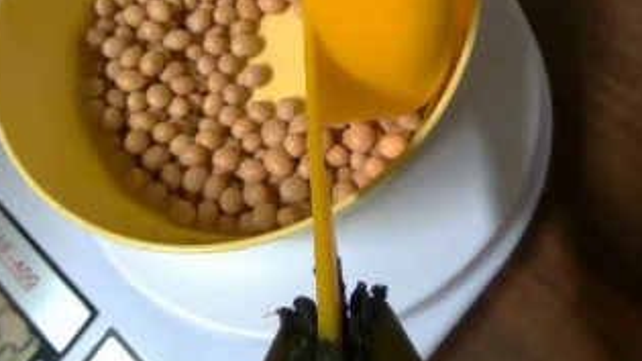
lens-to-bowl near 41,7 distance (centimeters): 17.2
sensor-to-scale near 492,204 distance (centimeters): 17.4
camera range to the beans near 192,70 (centimeters): 18.1
